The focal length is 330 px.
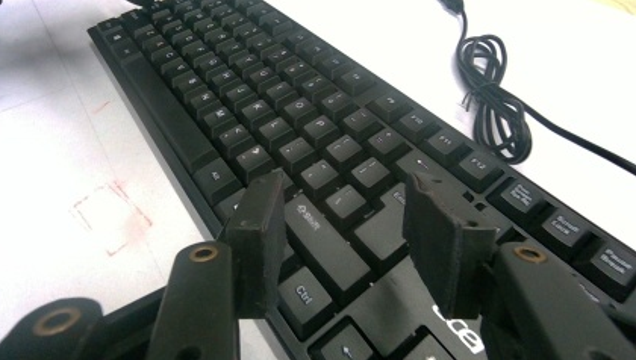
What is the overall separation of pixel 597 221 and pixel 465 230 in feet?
0.45

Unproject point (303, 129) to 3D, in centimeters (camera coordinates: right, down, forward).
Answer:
(-0.8, -2.6, 17.1)

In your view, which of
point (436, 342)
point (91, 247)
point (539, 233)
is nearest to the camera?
point (436, 342)

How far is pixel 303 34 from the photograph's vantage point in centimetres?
22.3

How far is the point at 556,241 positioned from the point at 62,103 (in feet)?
0.97

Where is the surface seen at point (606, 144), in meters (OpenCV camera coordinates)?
(0.165, -0.020, 0.188)

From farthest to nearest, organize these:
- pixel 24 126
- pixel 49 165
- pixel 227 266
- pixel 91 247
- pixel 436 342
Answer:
pixel 24 126 → pixel 49 165 → pixel 91 247 → pixel 436 342 → pixel 227 266

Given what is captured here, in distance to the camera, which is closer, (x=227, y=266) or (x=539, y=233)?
(x=227, y=266)

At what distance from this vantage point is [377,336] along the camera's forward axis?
0.12 m

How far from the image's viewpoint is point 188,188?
15.9 cm

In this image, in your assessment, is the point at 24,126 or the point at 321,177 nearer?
the point at 321,177

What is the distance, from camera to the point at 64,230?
0.16m

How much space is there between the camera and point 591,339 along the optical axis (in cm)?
4.8

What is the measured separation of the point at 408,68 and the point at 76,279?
23.0 centimetres

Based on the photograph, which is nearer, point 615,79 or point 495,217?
point 495,217

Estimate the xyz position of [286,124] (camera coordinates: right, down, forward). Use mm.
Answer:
(-16, -29, 173)

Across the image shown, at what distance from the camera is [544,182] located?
0.567 ft

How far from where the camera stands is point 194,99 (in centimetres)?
19.0

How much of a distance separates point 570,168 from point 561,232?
2.66 inches

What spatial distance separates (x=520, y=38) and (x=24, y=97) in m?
0.37

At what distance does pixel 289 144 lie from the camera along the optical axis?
0.16 meters

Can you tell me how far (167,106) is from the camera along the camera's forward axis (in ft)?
0.63

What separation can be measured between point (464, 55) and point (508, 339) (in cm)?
21.7
